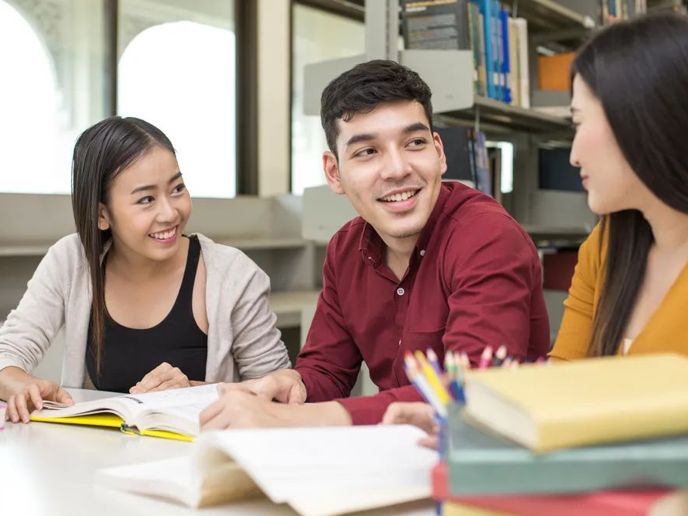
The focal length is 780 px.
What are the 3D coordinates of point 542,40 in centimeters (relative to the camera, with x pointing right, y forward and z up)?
(92, 364, 101)

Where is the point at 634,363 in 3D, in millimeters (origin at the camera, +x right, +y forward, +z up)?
(212, 573, -77)

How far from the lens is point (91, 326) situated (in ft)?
5.44

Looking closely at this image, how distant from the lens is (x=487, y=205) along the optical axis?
134 centimetres

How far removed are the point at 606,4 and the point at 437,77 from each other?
1.57 metres

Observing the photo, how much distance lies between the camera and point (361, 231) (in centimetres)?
150

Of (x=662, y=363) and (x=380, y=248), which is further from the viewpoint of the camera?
(x=380, y=248)

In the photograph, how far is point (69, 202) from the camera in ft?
11.0

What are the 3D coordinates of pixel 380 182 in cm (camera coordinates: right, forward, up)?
(6, 135, 13)

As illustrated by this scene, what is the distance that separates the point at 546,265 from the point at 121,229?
90.2 inches

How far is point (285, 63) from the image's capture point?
4.74 metres

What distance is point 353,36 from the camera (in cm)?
532

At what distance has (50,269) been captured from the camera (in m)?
1.66

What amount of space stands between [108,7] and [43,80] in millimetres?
513

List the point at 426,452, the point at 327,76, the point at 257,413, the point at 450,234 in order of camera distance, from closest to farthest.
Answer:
1. the point at 426,452
2. the point at 257,413
3. the point at 450,234
4. the point at 327,76

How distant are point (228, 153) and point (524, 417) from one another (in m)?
4.30

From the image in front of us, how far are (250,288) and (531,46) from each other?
251cm

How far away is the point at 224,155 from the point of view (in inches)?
183

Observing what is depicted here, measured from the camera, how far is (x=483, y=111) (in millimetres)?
2902

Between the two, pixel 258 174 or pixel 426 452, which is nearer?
pixel 426 452

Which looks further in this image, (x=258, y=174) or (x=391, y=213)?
(x=258, y=174)

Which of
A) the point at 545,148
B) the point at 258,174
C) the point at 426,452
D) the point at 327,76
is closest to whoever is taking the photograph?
the point at 426,452

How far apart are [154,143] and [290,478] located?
113cm
